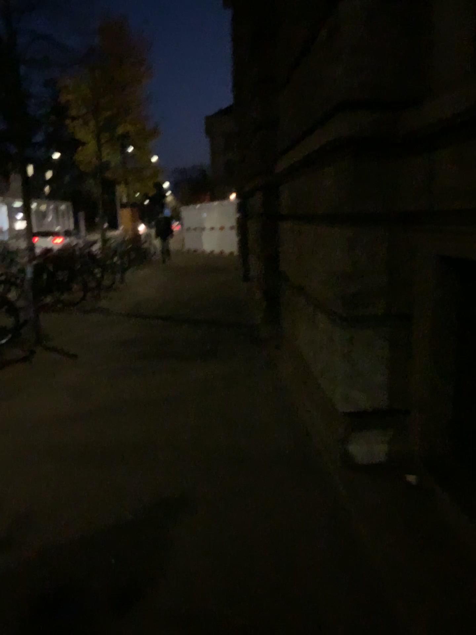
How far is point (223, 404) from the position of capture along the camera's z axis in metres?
3.87

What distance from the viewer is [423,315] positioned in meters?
2.55

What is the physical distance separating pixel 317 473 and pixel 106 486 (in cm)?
109

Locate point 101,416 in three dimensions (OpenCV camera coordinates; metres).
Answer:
(-0.96, 0.75, 3.76)

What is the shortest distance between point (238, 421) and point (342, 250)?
143cm

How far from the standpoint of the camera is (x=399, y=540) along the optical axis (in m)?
2.13

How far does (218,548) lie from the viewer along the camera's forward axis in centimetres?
220

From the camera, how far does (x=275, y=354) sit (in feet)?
16.1

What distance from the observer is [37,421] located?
3.74 m

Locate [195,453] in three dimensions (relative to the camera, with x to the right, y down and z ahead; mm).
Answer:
(-238, 831, 3082)

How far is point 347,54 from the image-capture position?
2471 mm

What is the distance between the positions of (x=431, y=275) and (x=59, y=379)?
11.3ft

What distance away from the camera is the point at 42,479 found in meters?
2.90

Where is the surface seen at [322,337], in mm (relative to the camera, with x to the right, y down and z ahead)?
(482, 151, 3002)

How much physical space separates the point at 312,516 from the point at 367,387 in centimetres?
71

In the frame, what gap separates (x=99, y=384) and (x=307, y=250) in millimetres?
2302

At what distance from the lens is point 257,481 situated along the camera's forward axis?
272 cm
